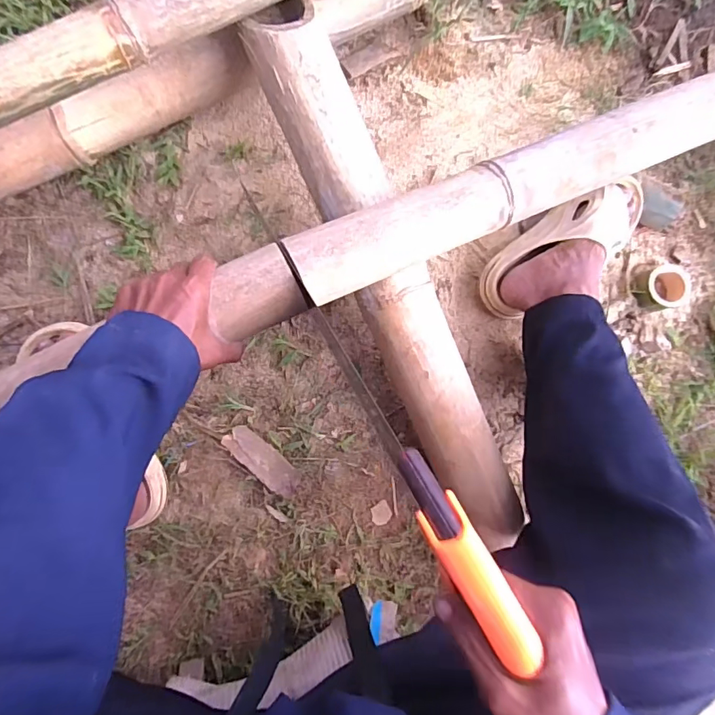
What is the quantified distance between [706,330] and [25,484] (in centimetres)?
86.6

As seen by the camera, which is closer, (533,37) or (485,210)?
(485,210)

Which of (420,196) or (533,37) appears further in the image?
(533,37)

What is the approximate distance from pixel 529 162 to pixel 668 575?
1.315ft

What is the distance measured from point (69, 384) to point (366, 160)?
14.72 inches

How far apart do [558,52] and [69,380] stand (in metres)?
0.82

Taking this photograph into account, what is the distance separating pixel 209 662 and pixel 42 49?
713 millimetres

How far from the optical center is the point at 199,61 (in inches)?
22.11

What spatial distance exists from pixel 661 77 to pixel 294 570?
36.71 inches

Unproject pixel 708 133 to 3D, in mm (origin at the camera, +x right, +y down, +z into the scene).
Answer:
(389, -248, 534)

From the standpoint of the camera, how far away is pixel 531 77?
736mm

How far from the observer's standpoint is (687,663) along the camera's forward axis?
0.38 meters

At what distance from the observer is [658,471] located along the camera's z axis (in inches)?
18.65

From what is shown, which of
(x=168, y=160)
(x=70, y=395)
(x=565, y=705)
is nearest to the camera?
(x=565, y=705)

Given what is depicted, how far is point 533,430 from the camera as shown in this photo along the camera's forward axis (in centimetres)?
57.8

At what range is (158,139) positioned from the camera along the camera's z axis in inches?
24.95

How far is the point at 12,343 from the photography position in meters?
0.62

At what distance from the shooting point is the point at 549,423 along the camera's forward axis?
1.737 ft

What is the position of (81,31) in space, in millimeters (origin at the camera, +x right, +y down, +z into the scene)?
(-255, -300, 445)

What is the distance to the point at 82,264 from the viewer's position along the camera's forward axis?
62.9 centimetres

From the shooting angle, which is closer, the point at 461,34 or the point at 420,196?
the point at 420,196

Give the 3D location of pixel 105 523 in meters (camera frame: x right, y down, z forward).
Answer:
(-0.164, 0.108, 0.314)

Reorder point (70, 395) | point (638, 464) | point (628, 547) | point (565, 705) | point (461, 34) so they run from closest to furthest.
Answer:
1. point (565, 705)
2. point (70, 395)
3. point (628, 547)
4. point (638, 464)
5. point (461, 34)
